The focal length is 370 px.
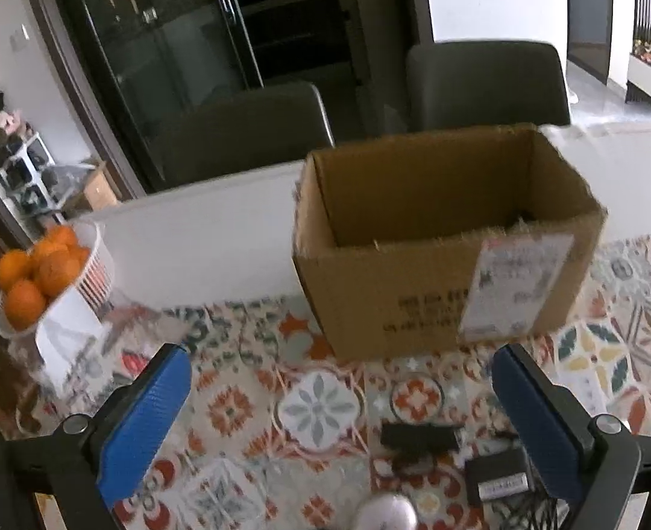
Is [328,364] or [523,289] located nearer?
[523,289]

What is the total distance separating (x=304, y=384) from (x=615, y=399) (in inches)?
12.26

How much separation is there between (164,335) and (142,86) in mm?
1491

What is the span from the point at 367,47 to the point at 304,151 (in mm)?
1041

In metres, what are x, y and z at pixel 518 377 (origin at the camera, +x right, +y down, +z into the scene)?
(0.053, 0.032, 0.090)

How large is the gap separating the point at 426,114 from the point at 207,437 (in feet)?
2.38

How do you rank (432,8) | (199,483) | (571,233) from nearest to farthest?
(571,233) → (199,483) → (432,8)

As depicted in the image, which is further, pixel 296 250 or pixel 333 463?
pixel 333 463

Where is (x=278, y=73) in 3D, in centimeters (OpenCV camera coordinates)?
(-43.4, -170.3, 299.0)

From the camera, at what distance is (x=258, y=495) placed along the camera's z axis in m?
0.29

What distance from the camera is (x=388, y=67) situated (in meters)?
1.45

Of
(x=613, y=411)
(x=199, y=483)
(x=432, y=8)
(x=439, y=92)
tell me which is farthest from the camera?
(x=432, y=8)

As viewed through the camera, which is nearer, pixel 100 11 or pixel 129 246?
pixel 129 246

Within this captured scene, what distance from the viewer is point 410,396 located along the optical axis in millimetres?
325

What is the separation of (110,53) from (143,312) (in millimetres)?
1499

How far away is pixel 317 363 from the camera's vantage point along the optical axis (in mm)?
371

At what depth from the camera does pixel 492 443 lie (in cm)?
27.3

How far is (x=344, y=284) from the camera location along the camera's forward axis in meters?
0.27

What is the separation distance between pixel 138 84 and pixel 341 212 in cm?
152.3

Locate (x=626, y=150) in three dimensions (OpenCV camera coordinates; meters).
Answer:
(0.534, -0.195, 0.474)

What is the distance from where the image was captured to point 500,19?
1.07 m

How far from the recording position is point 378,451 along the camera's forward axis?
0.971 ft

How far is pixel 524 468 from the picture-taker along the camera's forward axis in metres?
0.22
